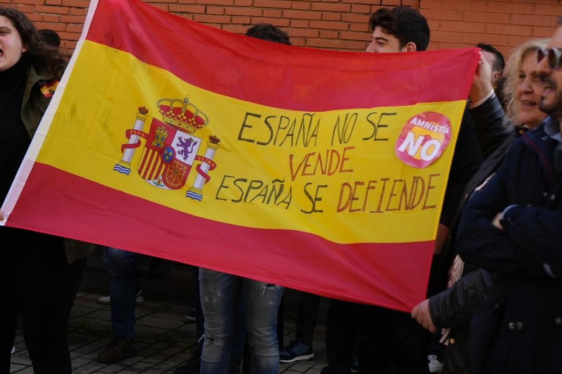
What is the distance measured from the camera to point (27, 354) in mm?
6543

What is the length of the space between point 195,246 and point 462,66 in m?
1.47

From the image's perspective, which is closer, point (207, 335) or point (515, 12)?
point (207, 335)

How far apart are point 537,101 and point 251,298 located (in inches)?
75.7

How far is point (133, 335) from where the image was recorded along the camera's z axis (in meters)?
6.53

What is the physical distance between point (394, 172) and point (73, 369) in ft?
10.4

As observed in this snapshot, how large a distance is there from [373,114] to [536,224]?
1674mm

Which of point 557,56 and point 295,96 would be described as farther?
point 295,96

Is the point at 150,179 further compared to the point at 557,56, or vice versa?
the point at 150,179

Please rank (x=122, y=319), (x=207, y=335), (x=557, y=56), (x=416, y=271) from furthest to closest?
(x=122, y=319) → (x=207, y=335) → (x=416, y=271) → (x=557, y=56)

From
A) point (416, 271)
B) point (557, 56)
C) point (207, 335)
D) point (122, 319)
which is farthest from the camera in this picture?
point (122, 319)

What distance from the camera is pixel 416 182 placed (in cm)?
408

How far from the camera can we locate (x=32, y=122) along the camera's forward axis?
439cm

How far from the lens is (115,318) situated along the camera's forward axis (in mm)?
6530

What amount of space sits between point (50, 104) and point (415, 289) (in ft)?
6.27

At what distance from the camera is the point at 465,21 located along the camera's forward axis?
24.2ft

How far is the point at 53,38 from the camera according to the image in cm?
673

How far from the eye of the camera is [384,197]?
13.5 feet

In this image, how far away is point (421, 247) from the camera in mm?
3976

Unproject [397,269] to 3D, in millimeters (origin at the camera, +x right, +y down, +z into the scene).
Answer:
(500, 354, 3992)

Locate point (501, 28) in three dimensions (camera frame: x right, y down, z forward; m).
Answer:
(1.75, -1.26, 7.33)

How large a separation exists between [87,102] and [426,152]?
1.65 meters

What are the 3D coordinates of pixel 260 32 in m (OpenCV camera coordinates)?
(-0.12, -0.93, 5.55)
